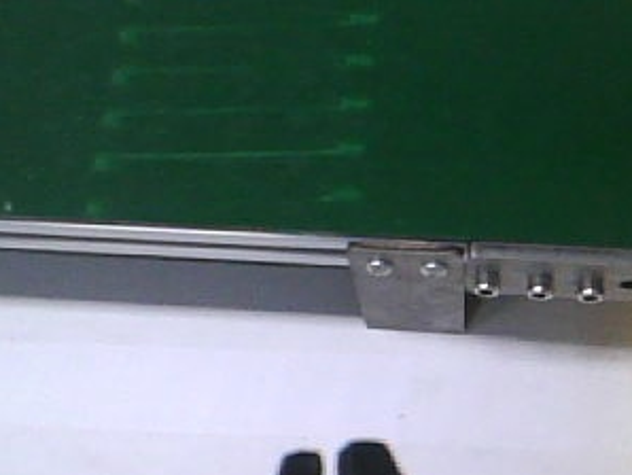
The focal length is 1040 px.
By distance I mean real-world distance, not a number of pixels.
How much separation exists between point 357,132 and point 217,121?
0.043 metres

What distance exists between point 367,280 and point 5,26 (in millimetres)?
142

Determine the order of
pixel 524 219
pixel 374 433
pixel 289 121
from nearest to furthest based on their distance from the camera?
1. pixel 524 219
2. pixel 289 121
3. pixel 374 433

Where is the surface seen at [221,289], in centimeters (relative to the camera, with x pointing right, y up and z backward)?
(-3.3, -1.8, -37.0)

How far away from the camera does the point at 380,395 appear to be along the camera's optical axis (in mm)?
348

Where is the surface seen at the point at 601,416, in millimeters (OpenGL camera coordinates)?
(92, -58, -336)

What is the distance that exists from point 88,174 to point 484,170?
117mm

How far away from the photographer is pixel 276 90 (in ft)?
1.039

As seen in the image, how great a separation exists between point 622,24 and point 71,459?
22.5cm

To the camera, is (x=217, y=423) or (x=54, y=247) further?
(x=217, y=423)

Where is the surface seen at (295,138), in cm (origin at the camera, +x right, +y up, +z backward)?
(-0.6, 2.9, -30.9)

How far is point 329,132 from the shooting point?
30.9 centimetres

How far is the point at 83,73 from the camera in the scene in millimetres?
327

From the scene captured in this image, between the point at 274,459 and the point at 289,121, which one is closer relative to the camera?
the point at 289,121

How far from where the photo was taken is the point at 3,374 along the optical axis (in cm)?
36.7

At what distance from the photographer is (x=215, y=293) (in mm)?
370

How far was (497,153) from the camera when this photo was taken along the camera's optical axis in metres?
0.300

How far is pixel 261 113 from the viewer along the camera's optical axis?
12.38 inches

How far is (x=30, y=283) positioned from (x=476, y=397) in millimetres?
164

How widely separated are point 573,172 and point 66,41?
162 millimetres

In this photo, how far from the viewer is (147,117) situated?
318mm

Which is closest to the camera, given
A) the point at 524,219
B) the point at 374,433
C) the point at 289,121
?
the point at 524,219
